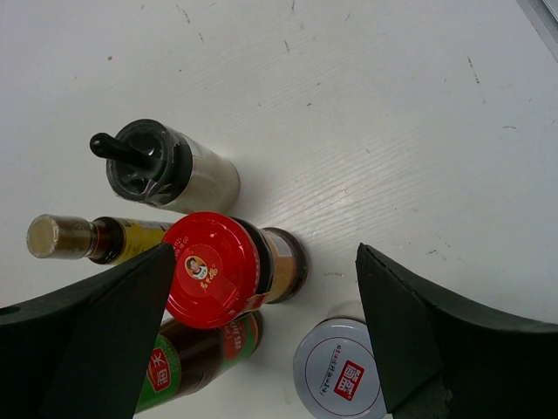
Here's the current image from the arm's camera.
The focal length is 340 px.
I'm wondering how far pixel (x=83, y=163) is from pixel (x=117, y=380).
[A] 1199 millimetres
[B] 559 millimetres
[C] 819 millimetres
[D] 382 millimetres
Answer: D
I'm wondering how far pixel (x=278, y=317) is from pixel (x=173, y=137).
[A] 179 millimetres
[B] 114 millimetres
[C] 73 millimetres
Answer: A
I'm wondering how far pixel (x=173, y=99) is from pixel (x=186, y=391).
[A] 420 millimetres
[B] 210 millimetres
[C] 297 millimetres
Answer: C
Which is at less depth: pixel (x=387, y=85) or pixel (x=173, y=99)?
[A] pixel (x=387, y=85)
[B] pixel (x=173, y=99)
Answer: A
